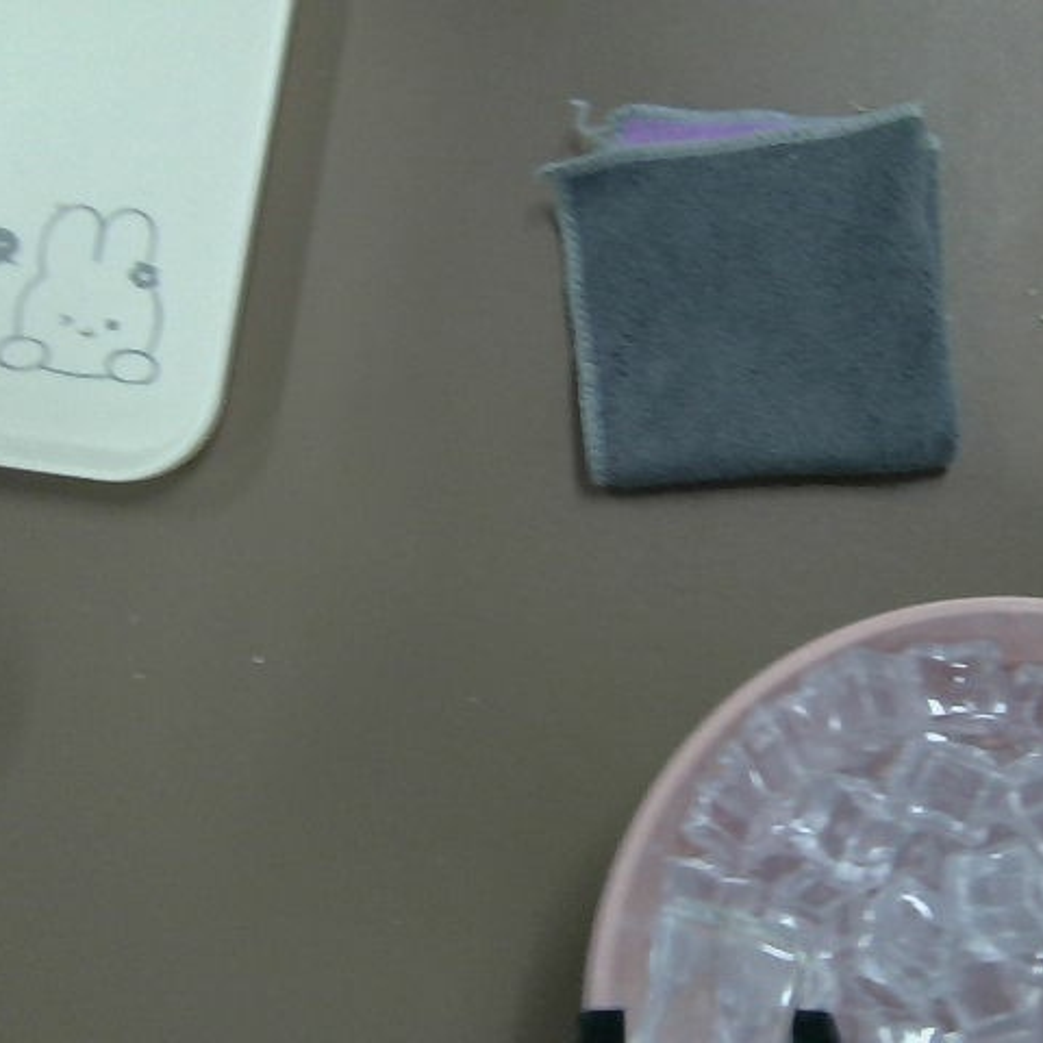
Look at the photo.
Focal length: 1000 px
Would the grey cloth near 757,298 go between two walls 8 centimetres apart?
No.

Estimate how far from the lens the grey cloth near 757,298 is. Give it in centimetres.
Approx. 33.8 centimetres.

